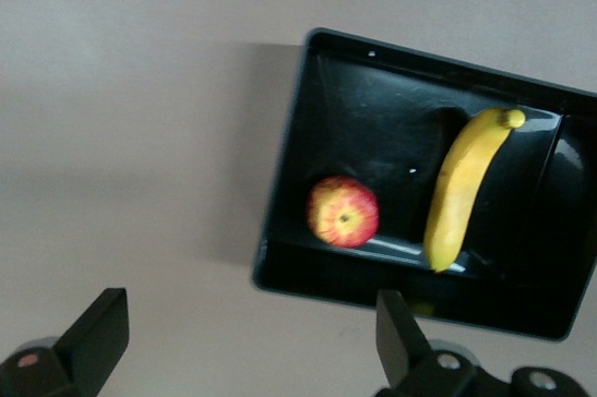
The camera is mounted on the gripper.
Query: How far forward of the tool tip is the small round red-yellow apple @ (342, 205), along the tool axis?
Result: 25 centimeters
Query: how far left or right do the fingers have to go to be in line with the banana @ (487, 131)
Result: right 21 centimeters
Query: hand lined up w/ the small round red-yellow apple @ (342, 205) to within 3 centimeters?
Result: no
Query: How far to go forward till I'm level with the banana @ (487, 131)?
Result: 25 centimeters
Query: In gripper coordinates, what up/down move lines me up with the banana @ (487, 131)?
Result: up 6 centimeters
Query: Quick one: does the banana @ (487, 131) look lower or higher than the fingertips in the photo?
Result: higher
